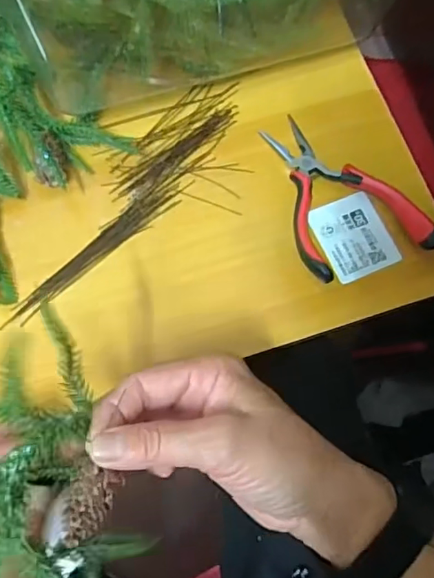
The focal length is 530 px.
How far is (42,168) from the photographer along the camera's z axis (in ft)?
1.195

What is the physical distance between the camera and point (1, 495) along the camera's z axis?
0.692 feet

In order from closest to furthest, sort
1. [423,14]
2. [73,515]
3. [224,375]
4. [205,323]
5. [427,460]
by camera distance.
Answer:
[73,515], [224,375], [205,323], [427,460], [423,14]

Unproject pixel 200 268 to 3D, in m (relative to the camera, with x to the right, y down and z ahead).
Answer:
(-0.011, -0.015, 0.369)

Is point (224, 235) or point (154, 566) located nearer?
point (224, 235)

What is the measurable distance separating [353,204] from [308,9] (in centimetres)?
15.3

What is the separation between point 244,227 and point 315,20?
0.175m

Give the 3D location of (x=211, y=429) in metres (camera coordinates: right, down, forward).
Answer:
(-0.003, 0.062, 0.232)

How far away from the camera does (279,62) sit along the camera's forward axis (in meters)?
0.410

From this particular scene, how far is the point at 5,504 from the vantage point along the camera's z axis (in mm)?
211

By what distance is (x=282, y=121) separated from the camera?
40.4 centimetres

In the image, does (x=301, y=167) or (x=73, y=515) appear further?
(x=301, y=167)

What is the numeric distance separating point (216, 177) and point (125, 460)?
22.5cm

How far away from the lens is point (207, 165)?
392 millimetres

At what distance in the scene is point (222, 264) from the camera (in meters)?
0.370

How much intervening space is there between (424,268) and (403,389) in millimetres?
445

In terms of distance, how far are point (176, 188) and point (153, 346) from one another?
117 mm

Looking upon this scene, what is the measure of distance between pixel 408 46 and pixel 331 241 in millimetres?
990

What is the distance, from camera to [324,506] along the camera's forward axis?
244mm

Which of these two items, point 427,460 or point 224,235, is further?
point 427,460

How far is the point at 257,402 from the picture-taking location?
24.8cm

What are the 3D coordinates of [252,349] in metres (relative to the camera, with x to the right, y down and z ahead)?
(0.024, 0.040, 0.350)

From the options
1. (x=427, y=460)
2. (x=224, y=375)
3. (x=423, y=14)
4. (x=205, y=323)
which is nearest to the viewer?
(x=224, y=375)
